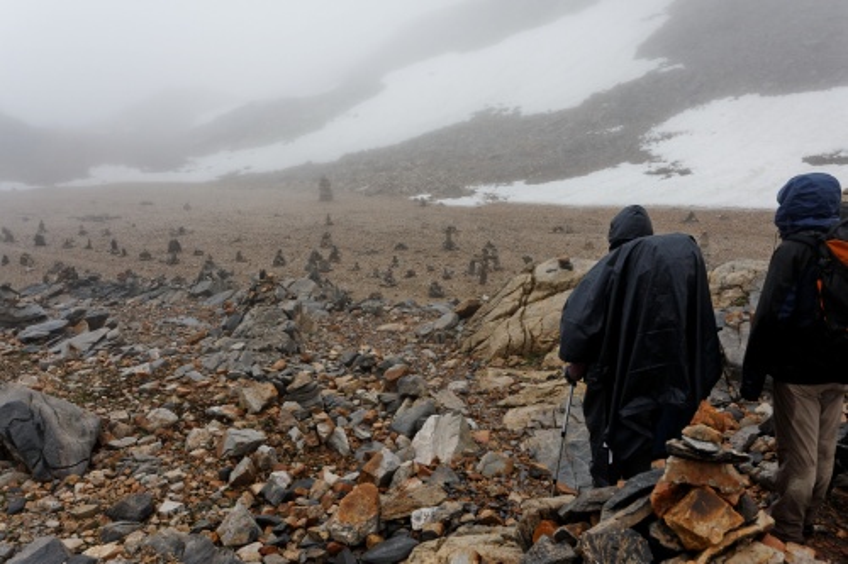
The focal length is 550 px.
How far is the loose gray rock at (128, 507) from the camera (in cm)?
445.3
